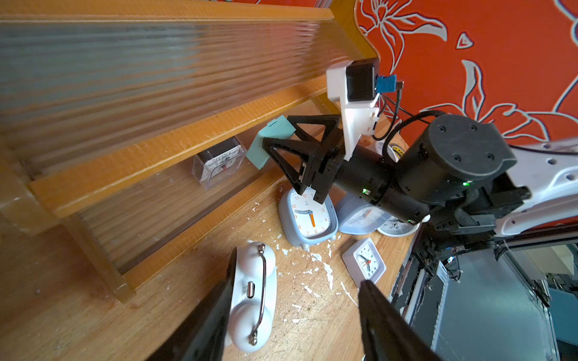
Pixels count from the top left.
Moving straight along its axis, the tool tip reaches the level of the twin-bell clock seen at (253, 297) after 5.8 centimetres.
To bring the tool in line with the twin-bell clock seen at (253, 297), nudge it left.
